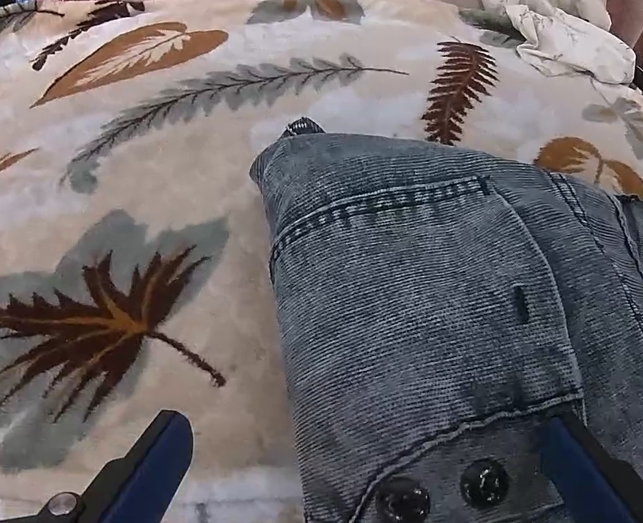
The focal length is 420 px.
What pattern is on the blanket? It has a print of brown, orange and grey-green leaves.
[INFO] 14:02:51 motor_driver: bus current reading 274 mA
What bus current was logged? 274 mA
quick q: the point seen at [432, 342] under 50 mm from the cam? Answer yes or no. no
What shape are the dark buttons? Round
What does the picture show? A folded grey-blue denim garment lies on a cream blanket printed with leaves, with two blue-and-black gripper jaws at the bottom edge.
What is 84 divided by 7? 12
